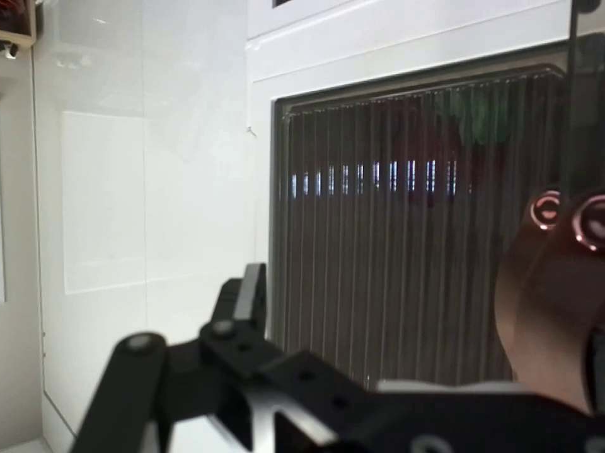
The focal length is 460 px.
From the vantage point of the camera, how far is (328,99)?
0.275 meters

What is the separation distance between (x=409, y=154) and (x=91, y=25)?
1.384m

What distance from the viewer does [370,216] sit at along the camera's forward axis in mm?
258

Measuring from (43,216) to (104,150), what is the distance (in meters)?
0.730

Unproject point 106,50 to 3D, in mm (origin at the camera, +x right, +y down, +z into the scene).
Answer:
(-523, -471, 1242)

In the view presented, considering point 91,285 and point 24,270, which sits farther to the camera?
point 24,270

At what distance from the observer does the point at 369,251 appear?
0.260 meters

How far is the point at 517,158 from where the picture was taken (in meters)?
0.195

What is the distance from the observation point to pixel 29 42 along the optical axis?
5.631 feet

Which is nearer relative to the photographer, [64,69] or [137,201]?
[137,201]

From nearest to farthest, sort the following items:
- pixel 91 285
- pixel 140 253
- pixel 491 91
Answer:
1. pixel 491 91
2. pixel 140 253
3. pixel 91 285

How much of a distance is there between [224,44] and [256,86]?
1.822 feet

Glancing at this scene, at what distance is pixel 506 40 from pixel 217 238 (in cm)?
70.5

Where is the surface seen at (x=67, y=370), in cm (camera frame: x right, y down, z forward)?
(-84.8, 52.3, 167.5)

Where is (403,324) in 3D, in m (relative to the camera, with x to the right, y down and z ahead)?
(0.054, 0.053, 0.246)

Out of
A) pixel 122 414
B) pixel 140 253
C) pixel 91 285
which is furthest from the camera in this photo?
pixel 91 285

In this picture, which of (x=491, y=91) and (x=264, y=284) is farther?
(x=491, y=91)

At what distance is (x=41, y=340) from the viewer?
1.908 meters

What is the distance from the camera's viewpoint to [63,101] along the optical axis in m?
1.544

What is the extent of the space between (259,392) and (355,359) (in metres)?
0.190

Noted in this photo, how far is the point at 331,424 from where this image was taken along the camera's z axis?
0.262 feet

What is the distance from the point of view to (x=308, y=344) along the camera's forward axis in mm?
306

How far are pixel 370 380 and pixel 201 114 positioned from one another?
0.725 metres
